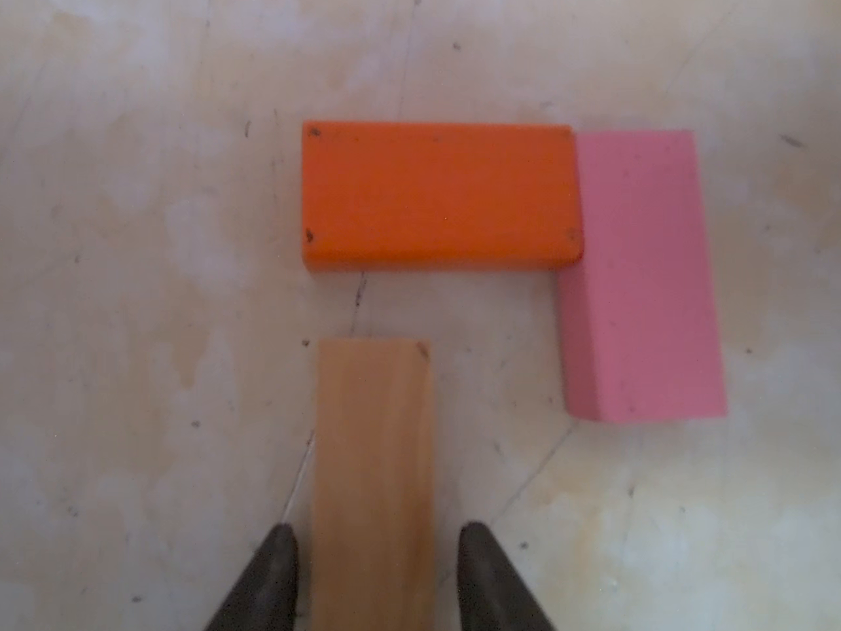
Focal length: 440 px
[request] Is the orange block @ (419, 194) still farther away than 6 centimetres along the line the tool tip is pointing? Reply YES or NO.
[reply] NO
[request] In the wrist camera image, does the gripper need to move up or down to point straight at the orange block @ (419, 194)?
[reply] up
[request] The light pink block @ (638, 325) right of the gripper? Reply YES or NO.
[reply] YES
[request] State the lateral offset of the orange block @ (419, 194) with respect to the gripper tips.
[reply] right by 0.9 centimetres
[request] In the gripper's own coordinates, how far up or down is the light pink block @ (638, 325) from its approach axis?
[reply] up by 4.1 centimetres
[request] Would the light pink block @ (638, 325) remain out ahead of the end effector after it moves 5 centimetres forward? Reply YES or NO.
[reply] NO
